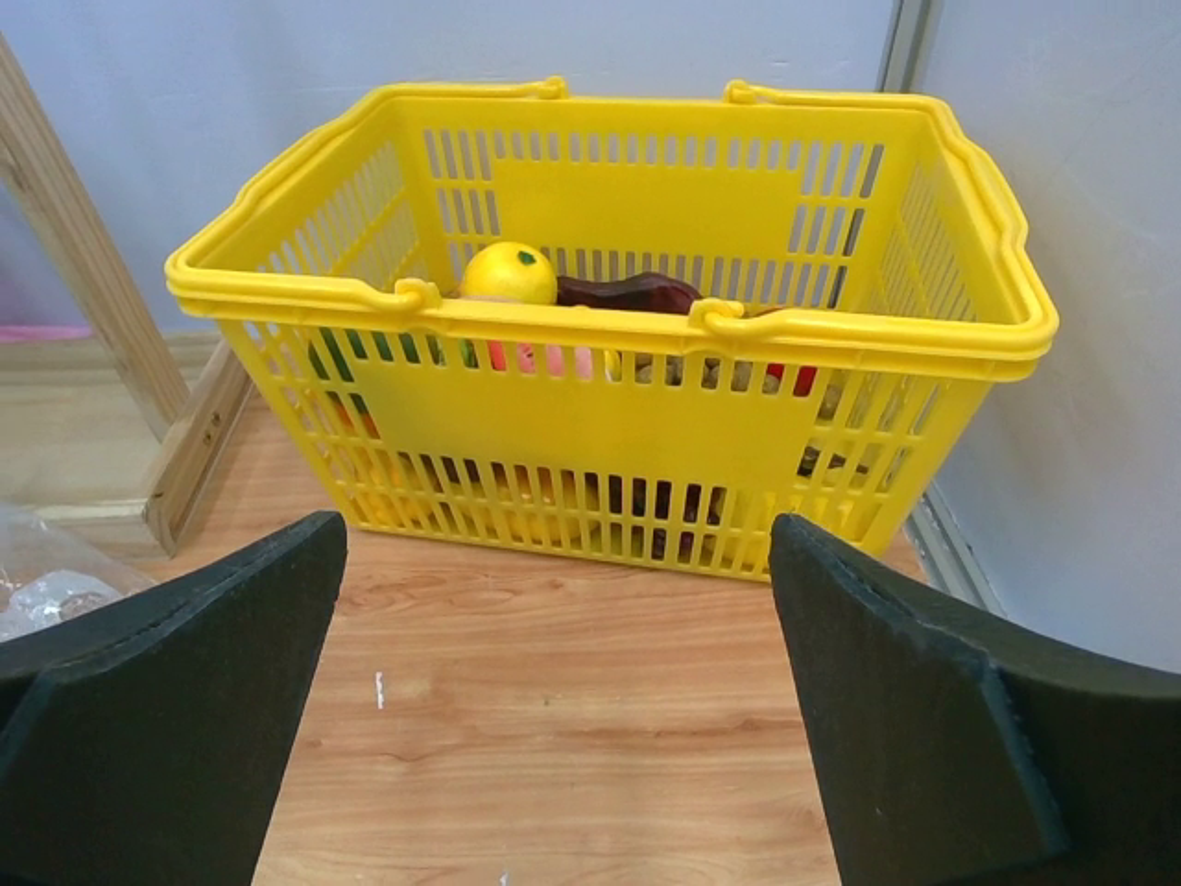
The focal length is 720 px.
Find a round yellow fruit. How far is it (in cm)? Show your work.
Position in the image: (510, 272)
Endpoints: (467, 267), (555, 277)
Apparent size = √((555 − 467)² + (277 − 267)²) = 89 px
Real size ≈ 7.3 cm
Distance = focal length × real size ÷ apparent size = 720 × 7.3 ÷ 89 = 59.1 cm
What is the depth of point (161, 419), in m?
0.571
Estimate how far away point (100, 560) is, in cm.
52.8
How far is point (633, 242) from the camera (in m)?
0.633
